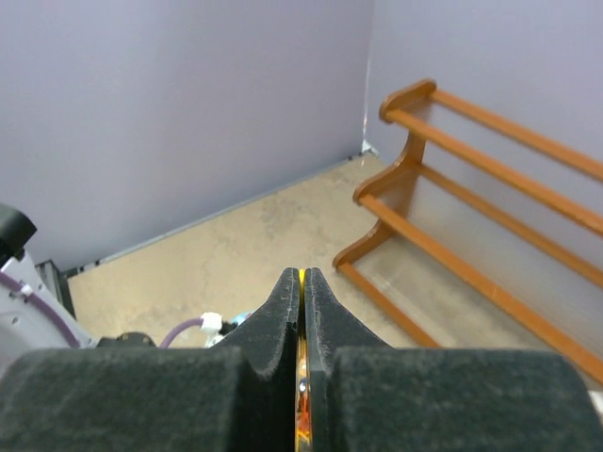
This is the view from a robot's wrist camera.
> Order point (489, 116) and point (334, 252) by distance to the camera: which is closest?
point (489, 116)
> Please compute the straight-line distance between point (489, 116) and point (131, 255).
26.2 inches
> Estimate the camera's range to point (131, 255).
31.3 inches
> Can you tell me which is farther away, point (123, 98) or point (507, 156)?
point (123, 98)
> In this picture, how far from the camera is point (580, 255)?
21.6 inches
